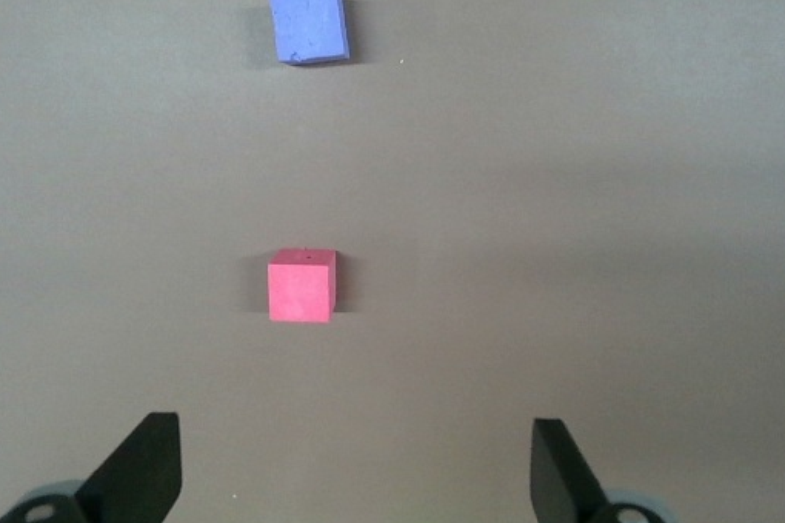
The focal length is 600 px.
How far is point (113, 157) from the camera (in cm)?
62.1
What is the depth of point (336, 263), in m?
0.641
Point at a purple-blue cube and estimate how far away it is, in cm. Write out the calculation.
Location: (311, 25)
Edge pixels: (273, 30), (346, 23)
Apparent span = √((346 - 273)² + (30 - 23)²) = 73 px
True span ≈ 6.7 cm
Depth = focal length · true span / apparent span = 600 · 6.7 / 73 = 55.1 cm
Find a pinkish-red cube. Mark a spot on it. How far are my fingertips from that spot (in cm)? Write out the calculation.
Where the fingertips would meet: at (356, 451), depth ≈ 16.4 cm
Pinkish-red cube: at (302, 285), depth ≈ 58.6 cm
Forward = object depth - fingertip depth = 58.6 - 16.4 = 42.2 cm
Right of the fingertips ≈ -8.0 cm
Down from the fingertips ≈ -0.5 cm
Straight-line distance = √(forward² + right² + down²) = √(42.2² + (-8.0)² + (-0.5)²) = 43.0 cm
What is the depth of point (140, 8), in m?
0.589
